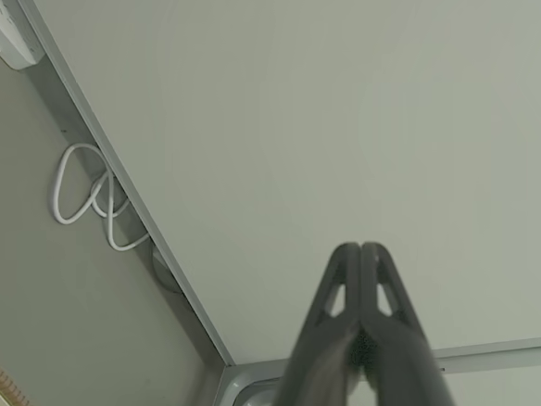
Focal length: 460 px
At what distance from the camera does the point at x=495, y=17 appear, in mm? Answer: ~528 millimetres
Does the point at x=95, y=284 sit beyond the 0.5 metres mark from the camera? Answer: yes
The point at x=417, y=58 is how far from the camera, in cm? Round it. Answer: ~58 centimetres
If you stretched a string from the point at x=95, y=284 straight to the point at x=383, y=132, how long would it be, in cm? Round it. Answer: ~51 centimetres
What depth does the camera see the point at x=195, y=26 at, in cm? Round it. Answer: ~63 centimetres
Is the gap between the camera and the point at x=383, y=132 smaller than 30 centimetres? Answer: no
